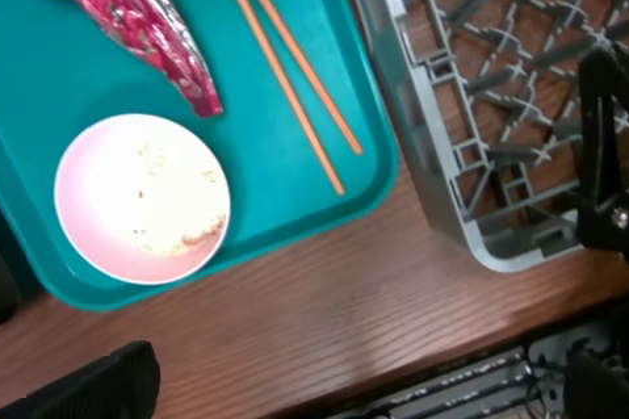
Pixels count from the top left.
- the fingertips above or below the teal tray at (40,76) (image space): below
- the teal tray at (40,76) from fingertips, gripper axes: 25 centimeters left; 3 centimeters up; 26 centimeters forward
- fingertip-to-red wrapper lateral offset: 16 centimeters left
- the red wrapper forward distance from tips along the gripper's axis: 24 centimeters
